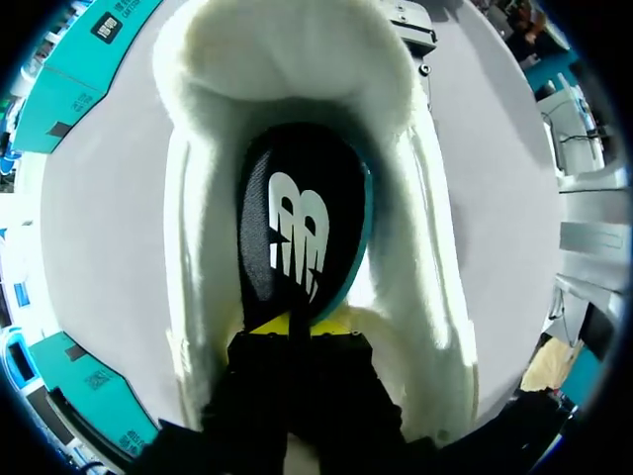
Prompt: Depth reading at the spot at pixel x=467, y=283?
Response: 13.0 centimetres

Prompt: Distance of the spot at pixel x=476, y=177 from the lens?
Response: 12.3 centimetres

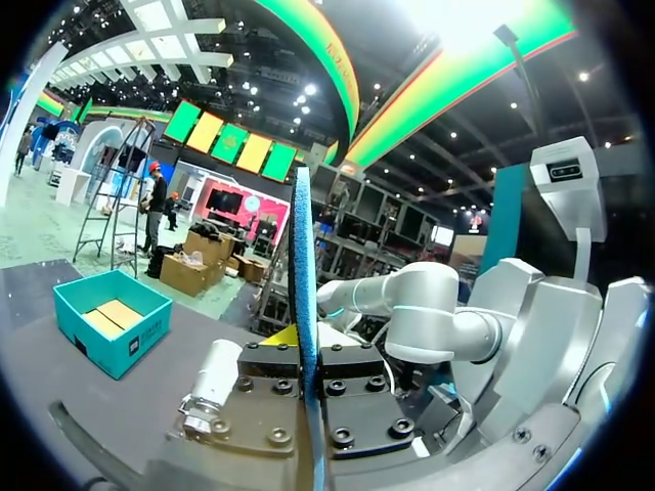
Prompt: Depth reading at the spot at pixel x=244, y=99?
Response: 569.2 centimetres

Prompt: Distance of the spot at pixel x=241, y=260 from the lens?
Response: 411.7 centimetres

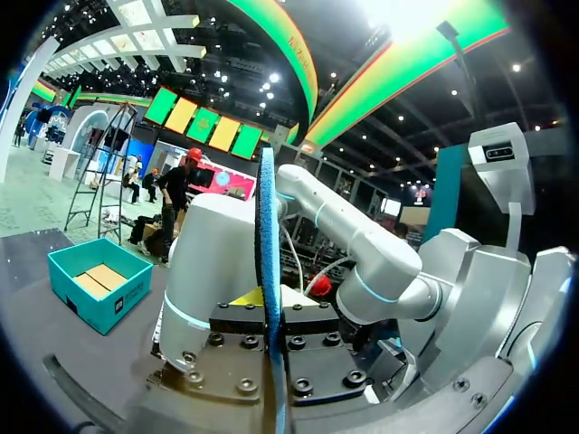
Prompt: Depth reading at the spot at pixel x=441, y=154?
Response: 180.5 centimetres

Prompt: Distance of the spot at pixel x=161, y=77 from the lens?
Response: 501.1 centimetres

